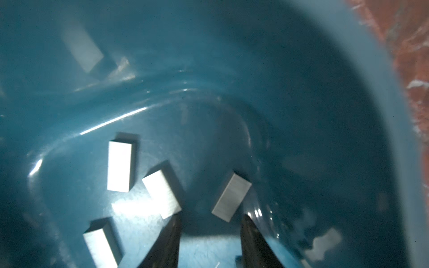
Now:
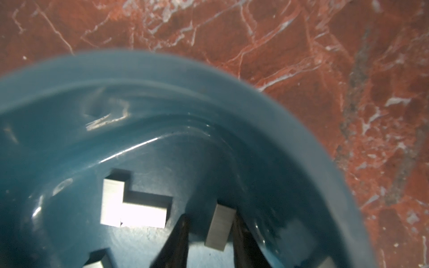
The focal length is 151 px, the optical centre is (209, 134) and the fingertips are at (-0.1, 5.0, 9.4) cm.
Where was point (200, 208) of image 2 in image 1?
[208, 180]
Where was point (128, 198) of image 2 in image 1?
[135, 164]
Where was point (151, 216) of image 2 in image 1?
[158, 184]
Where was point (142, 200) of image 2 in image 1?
[148, 169]
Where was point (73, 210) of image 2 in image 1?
[73, 176]
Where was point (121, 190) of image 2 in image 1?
[129, 153]
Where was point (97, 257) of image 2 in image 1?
[98, 225]
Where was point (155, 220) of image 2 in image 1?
[162, 188]
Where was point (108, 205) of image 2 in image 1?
[115, 169]
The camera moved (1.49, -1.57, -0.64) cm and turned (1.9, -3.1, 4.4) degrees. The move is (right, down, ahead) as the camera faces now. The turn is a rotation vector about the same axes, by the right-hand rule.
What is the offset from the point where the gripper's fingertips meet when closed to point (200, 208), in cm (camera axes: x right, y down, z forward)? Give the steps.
In image 1: (208, 180)
Lens distortion: small
With the camera's turn undone = (208, 180) rotated by (-1.9, 3.1, -4.4) degrees = (220, 185)
Parallax in y = 185 - 208 = -23 px
Pixels from centre = 185 - 134 = 51 px
Depth = (focal length · move down - pixels from centre · move ahead) / parallax = (151 · (-1.57) - 51 · (-0.64)) / (-23) = (-237.07 - (-32.64)) / (-23) = -204.43 / (-23) = 8.9 cm
Right of the camera ≈ -0.5 cm
Down from the camera ≈ 4.0 cm
Offset = (right, down, depth) - fingertips = (-0.5, 4.0, 8.9) - (-0.1, 5.0, 9.4) = (-0.4, -1.0, -0.5) cm
Between the fingers? maybe
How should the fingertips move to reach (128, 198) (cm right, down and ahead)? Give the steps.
In image 1: (135, 164)
Lens distortion: small
With the camera's turn undone = (135, 164) rotated by (-1.9, 3.1, -4.4) degrees = (147, 174)
Parallax in y = 174 - 198 = -24 px
Pixels from centre = 174 - 134 = 40 px
Depth = (focal length · move down - pixels from centre · move ahead) / parallax = (151 · (-1.57) - 40 · (-0.64)) / (-24) = (-237.07 - (-25.6)) / (-24) = -211.47 / (-24) = 8.8 cm
Right of the camera ≈ -4.7 cm
Down from the camera ≈ 3.4 cm
Offset = (right, down, depth) - fingertips = (-4.7, 3.4, 8.8) - (-0.1, 5.0, 9.4) = (-4.6, -1.6, -0.6) cm
Between the fingers? maybe
